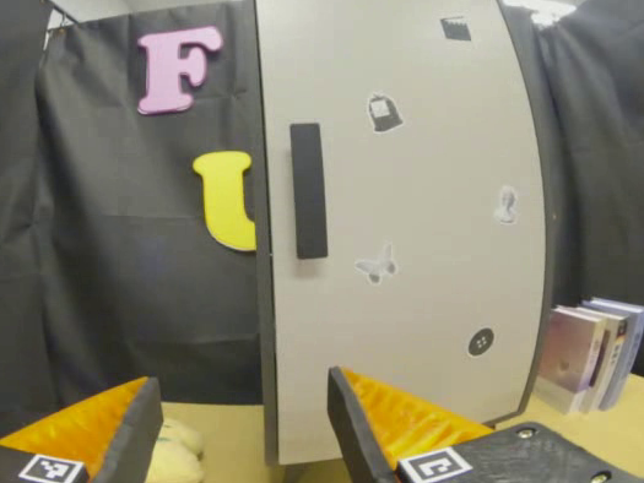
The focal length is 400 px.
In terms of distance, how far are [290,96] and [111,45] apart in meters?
1.108

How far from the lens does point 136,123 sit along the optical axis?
1099 millimetres

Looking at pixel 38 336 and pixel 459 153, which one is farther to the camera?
pixel 38 336

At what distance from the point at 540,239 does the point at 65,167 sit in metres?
1.215

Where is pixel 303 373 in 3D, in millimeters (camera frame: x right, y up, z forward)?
(-15, -192, 477)

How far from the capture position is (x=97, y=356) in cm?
101.7

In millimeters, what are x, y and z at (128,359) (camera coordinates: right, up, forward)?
(-549, -431, 1032)

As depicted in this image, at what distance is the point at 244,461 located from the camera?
64.5cm

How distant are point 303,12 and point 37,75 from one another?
111.1cm

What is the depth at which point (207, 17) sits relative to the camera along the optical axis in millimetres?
1137

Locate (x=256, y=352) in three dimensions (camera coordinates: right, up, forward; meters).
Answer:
(-0.170, -0.367, 1.080)

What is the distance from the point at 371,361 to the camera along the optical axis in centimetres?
48.6

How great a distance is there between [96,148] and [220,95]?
17.79 inches

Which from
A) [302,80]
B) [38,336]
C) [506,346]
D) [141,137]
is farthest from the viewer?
[141,137]

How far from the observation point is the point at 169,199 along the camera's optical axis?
1088 millimetres

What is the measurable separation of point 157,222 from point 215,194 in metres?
0.198

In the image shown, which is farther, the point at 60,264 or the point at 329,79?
the point at 60,264

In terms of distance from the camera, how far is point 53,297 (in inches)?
38.58

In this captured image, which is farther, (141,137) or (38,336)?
(141,137)

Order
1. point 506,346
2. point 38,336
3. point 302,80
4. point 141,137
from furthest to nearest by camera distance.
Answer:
point 141,137, point 38,336, point 506,346, point 302,80

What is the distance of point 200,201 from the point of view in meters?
1.111

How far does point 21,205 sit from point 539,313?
1.263 meters

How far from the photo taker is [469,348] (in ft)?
1.648
